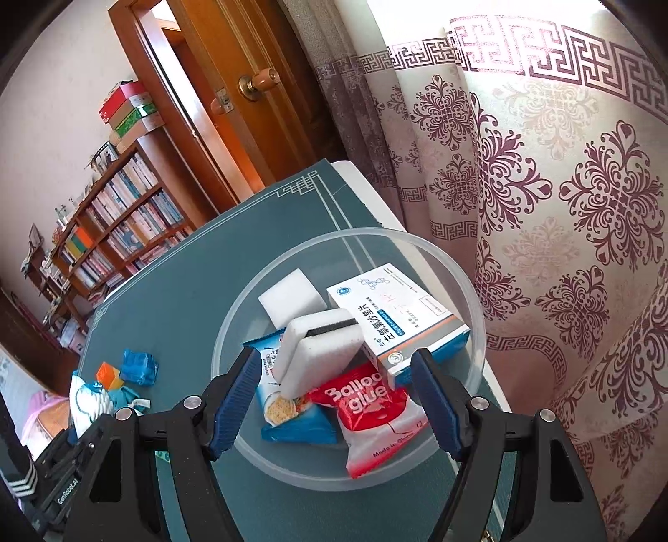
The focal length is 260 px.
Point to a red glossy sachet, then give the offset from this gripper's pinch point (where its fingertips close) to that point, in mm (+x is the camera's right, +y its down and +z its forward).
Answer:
(366,412), offset (18, 42, 11)

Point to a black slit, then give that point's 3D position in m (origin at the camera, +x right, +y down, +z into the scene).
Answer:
(331, 328), at (-0.002, 0.027, 0.146)

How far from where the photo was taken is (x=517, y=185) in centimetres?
16.6

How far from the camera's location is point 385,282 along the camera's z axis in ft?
0.67

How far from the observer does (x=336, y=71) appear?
54.8 cm

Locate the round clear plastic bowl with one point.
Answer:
(454, 271)

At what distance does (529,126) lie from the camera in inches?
4.78

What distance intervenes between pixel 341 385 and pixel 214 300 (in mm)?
235

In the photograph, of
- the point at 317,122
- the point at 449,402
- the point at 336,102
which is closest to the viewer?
the point at 449,402

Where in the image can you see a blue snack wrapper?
[287,412]

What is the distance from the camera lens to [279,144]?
0.55 metres

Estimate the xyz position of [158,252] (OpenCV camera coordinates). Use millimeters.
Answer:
(-1081, -182, 1294)

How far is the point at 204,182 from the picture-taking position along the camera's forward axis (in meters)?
1.21

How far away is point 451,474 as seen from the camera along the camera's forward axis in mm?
121

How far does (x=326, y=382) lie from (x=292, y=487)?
9.4 cm

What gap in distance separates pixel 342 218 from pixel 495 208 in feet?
0.63

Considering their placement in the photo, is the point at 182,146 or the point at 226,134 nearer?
the point at 182,146

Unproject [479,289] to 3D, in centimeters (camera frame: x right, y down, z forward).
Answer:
(19.5, 1.0, 30.9)

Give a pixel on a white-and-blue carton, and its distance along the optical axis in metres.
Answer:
[397, 317], 0.170 metres

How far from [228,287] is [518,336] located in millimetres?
430

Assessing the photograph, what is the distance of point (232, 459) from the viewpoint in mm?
172

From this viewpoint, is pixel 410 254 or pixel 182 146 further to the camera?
pixel 182 146
